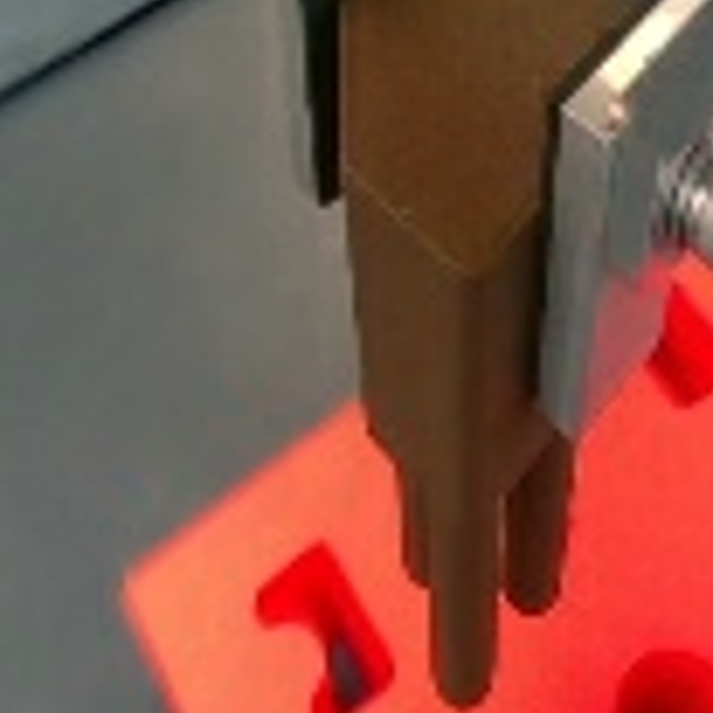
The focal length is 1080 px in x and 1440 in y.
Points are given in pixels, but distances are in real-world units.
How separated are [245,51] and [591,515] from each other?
0.842ft

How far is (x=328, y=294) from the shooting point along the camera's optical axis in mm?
433

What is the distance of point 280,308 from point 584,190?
323mm

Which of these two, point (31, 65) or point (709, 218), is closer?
point (709, 218)

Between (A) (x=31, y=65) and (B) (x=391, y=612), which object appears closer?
(B) (x=391, y=612)

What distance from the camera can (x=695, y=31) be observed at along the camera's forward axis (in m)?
0.109

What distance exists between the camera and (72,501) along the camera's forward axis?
0.399 meters

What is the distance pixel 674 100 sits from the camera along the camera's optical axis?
110 millimetres

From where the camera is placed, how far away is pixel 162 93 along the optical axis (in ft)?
1.619

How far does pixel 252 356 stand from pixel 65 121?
0.135 meters

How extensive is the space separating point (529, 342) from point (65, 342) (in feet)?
1.087

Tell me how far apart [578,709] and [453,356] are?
0.623ft

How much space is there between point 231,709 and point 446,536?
16.5 centimetres

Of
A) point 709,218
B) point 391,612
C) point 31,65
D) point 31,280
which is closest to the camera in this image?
point 709,218

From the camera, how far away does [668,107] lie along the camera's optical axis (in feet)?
0.361

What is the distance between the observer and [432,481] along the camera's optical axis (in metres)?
0.147

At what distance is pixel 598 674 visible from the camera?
29.8 centimetres

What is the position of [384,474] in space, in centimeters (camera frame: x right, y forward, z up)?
(0.9, 33.4, -2.8)

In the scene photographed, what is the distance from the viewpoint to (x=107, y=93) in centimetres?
49.7

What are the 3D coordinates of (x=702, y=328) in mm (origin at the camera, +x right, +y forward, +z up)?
(115, 355, 7)

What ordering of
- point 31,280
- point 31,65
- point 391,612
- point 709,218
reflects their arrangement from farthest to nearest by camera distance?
point 31,65 > point 31,280 > point 391,612 > point 709,218

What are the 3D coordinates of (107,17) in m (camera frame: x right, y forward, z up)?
(-0.113, 0.509, 0.115)
